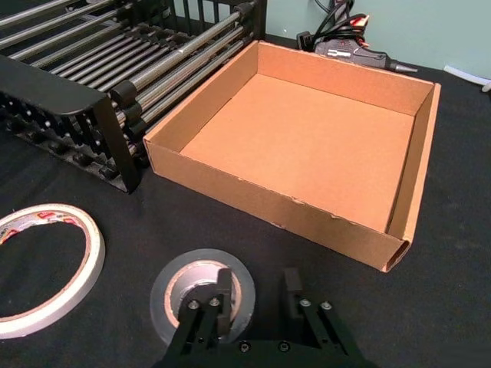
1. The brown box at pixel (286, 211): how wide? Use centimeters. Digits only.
20.3
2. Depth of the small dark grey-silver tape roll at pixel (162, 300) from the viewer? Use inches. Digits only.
7.1
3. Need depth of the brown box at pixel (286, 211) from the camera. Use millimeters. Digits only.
210
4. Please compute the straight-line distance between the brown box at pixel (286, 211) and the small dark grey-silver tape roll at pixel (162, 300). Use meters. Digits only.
0.098
